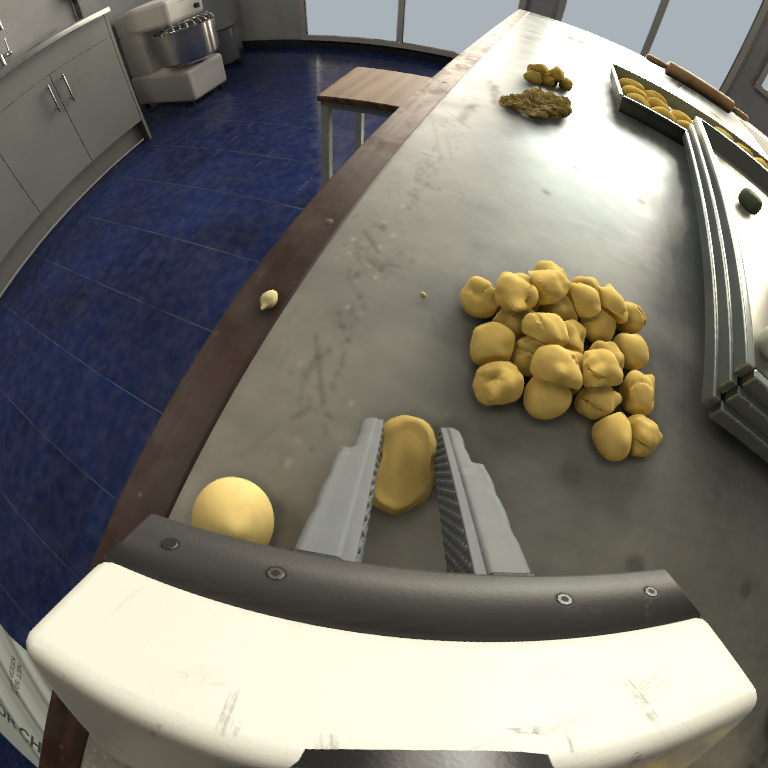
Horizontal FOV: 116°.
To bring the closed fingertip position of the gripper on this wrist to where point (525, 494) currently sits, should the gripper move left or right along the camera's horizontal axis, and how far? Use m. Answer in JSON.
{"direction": "right", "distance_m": 0.068}

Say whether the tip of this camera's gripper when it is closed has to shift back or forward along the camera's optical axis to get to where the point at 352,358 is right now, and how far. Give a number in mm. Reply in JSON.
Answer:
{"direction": "forward", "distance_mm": 28}

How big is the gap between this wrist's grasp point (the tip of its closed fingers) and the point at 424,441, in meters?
0.009

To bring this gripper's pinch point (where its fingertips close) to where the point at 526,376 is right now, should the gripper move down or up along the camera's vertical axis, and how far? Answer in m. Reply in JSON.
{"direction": "up", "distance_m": 0.037}

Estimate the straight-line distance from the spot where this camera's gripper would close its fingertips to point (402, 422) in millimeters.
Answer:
13

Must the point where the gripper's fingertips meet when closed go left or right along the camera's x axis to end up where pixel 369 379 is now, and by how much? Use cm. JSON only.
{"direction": "left", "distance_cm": 2.2}

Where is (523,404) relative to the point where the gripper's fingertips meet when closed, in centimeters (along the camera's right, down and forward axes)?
(7.3, -2.0, 1.9)

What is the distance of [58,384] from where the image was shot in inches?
39.99

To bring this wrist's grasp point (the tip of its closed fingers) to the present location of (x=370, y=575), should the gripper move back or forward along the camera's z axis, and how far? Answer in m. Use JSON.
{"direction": "back", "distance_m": 0.136}

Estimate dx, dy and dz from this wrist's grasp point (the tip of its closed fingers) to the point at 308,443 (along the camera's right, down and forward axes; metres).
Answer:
(-0.056, 0.001, 0.006)

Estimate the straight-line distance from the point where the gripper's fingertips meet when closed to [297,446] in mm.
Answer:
63

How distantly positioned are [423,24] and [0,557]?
12.279 feet

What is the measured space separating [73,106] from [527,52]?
200.2 centimetres

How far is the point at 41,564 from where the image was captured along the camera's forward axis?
769mm

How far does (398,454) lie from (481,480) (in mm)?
71

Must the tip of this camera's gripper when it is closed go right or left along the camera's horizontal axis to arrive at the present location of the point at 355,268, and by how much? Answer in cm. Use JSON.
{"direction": "left", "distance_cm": 3.4}

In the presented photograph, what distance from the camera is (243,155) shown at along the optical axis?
1.502 meters

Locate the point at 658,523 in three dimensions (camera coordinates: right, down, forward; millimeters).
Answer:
(181, 92, 193)

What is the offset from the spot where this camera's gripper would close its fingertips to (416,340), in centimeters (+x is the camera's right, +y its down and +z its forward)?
(0.7, -6.0, 3.4)

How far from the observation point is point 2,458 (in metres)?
0.888
